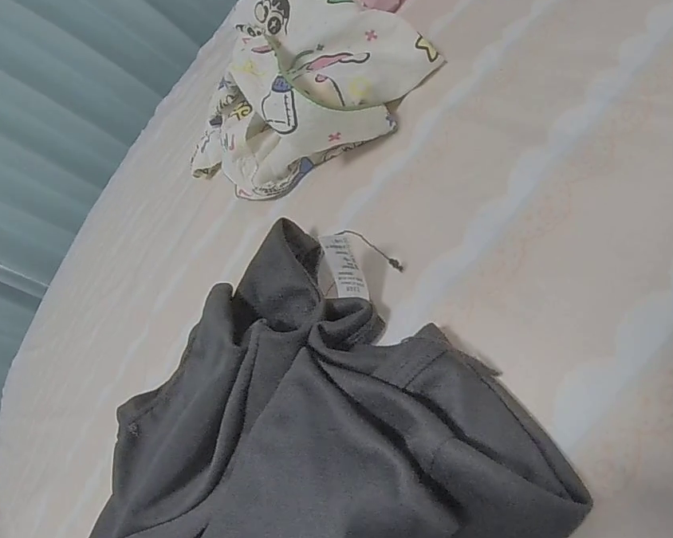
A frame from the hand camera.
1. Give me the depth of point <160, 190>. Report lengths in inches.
Approx. 22.3in.
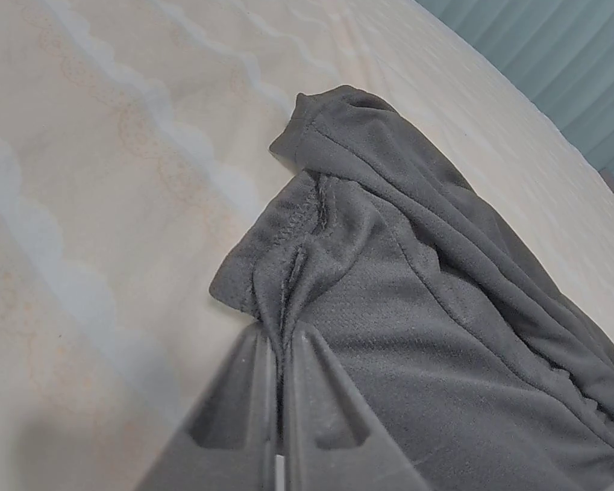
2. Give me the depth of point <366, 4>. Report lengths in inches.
Approx. 17.9in.
